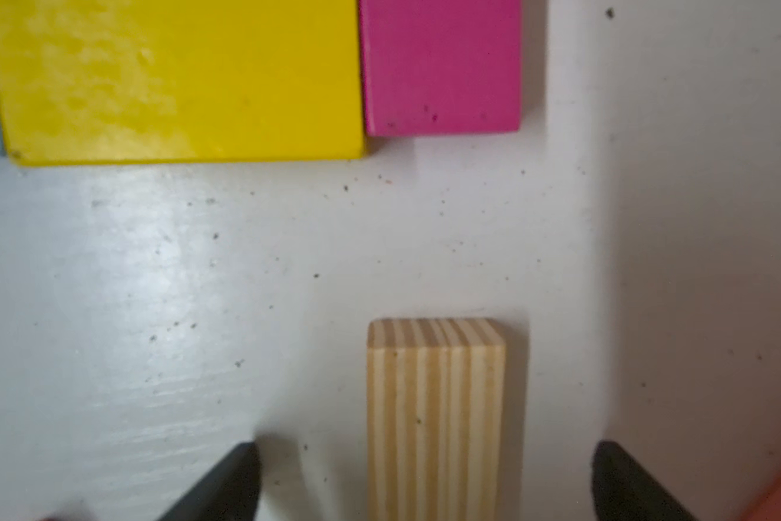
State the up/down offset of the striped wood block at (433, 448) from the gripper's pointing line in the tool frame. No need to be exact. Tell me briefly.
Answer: Estimate: 1 centimetre up.
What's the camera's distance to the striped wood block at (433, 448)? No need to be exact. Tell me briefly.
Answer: Estimated at 9 centimetres.
